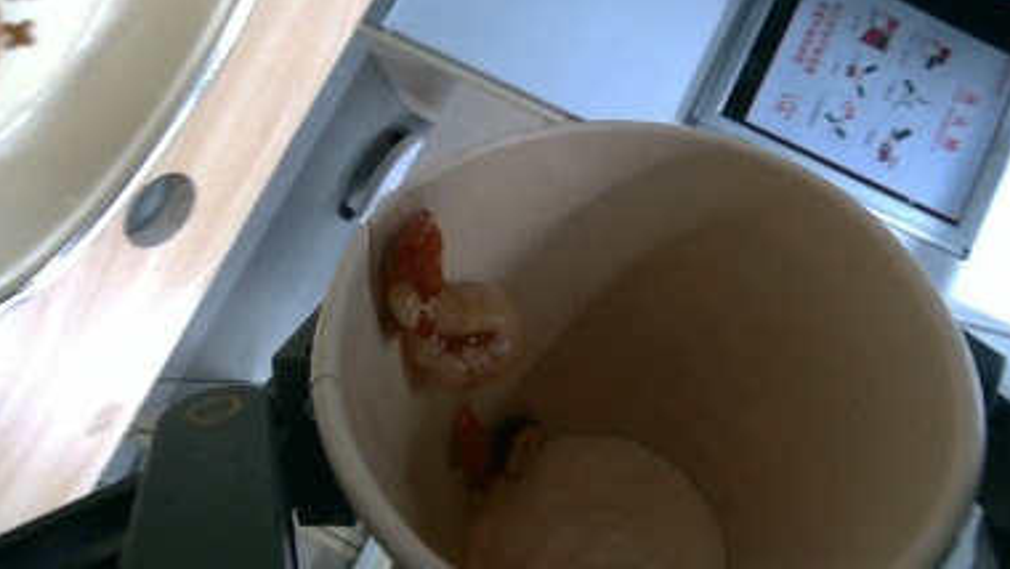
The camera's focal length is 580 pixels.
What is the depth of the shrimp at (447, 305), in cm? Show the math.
True size: about 1.6 cm
Edges: (402, 347), (472, 282)
Size in the image = sqrt((472 - 402)^2 + (347 - 282)^2) = 96 px
Depth = focal length * true size / size in the image = 580 * 1.6 / 96 = 9.7 cm
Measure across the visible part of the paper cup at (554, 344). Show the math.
True size: about 7.8 cm
Edges: (317, 344), (963, 344)
Size in the image = 963 - 317 = 646 px
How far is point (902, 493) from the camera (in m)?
0.069
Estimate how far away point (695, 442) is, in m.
0.136
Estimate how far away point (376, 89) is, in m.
1.810
